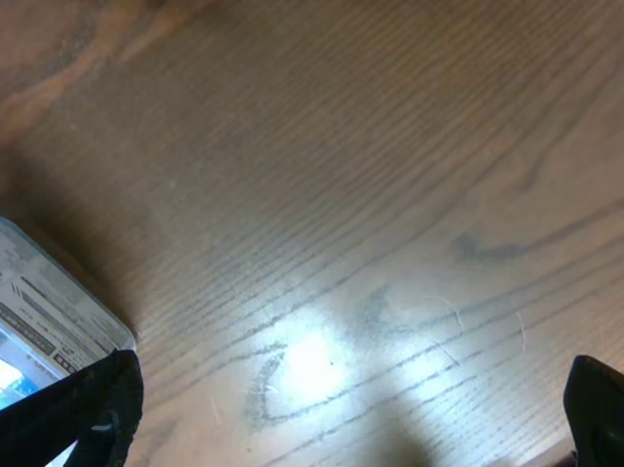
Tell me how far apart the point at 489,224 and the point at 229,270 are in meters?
0.157

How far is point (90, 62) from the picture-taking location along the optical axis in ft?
0.732

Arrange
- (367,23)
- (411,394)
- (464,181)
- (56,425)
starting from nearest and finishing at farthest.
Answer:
(56,425) → (367,23) → (464,181) → (411,394)

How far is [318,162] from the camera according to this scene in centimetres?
23.9

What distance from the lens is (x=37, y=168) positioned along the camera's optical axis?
23.7 cm

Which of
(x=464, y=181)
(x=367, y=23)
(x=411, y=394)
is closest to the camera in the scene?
(x=367, y=23)

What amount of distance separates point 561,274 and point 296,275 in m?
0.168

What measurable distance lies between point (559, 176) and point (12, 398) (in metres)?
0.306

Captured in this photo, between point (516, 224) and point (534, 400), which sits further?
point (534, 400)

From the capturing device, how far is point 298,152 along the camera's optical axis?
0.237m

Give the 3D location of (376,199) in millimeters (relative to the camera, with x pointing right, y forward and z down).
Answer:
(38, 245, -20)

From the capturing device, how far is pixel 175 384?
0.905ft

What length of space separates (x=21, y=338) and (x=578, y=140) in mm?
305

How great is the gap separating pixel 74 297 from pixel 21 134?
89mm

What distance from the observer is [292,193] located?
0.243 metres

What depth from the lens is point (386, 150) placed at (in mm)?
237

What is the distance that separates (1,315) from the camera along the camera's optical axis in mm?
204

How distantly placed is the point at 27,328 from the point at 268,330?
0.120m

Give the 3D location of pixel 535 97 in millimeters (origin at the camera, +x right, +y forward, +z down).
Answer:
(127, 230, -77)

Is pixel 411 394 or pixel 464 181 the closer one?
pixel 464 181

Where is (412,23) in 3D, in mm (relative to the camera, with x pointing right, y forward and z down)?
(53, 219, -110)

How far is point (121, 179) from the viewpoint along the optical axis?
24.0cm

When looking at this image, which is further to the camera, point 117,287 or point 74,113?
point 117,287
